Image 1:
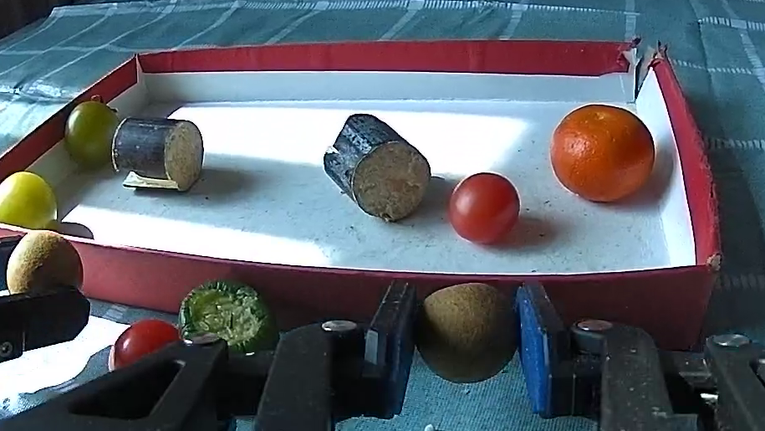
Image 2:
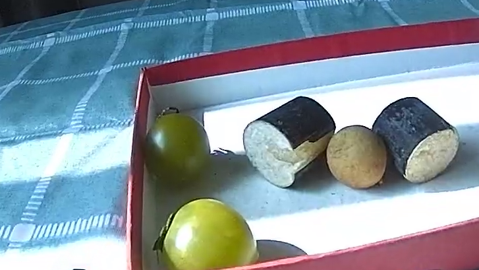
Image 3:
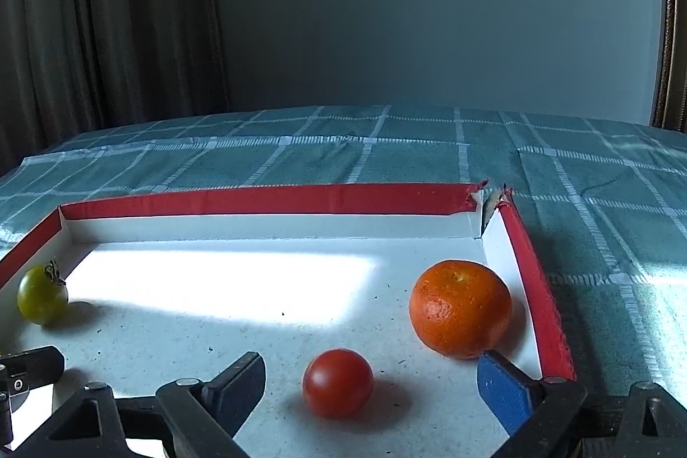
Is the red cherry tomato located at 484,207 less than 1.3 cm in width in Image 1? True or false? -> False.
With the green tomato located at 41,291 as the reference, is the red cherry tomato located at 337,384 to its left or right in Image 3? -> Right.
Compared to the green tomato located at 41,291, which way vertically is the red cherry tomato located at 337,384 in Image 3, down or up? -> Down.
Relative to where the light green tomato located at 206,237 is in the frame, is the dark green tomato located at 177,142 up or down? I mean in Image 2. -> Up.
